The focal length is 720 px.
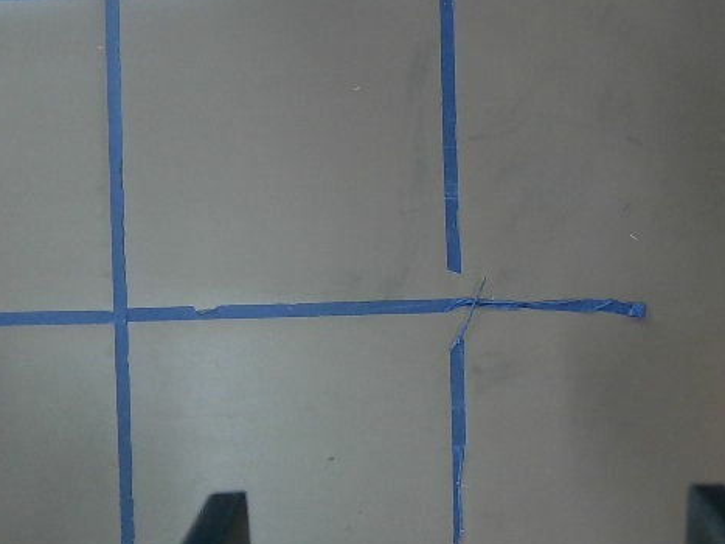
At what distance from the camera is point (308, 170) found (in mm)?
521

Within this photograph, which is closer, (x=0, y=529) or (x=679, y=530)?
(x=679, y=530)

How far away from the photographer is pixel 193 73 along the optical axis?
0.524m

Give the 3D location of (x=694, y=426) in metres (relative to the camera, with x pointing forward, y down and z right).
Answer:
(0.507, 0.111, 0.238)

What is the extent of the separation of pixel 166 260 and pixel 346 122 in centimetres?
16.5

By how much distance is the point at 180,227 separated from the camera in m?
0.531

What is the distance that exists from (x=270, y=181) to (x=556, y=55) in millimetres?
223

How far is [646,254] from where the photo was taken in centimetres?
50.3

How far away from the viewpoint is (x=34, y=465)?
55.2cm

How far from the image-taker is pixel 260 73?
1.706 feet

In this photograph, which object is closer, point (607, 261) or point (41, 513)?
point (607, 261)

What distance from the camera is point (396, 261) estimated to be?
0.519 metres

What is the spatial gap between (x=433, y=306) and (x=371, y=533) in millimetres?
172

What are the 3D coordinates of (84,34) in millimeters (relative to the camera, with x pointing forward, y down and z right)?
(530, -172, -201)

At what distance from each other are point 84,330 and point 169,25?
0.230m

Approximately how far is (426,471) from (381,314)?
0.118 metres

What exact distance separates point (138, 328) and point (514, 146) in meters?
0.302

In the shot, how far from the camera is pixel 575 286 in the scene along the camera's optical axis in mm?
509

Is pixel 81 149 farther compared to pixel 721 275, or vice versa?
pixel 81 149

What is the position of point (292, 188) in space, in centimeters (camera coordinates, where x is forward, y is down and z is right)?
(52.2, -6.0, -5.0)

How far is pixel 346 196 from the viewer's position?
519 mm
